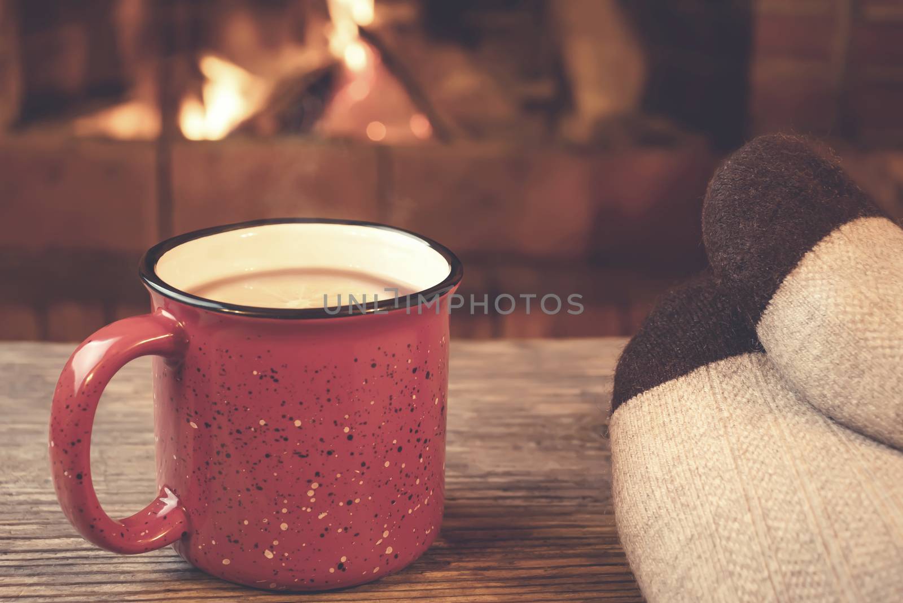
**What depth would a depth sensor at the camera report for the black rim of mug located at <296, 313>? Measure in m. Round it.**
0.35

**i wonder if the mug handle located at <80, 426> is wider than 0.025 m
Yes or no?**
yes

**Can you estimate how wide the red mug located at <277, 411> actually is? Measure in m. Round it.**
0.12

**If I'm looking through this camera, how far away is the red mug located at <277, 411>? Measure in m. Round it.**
0.36

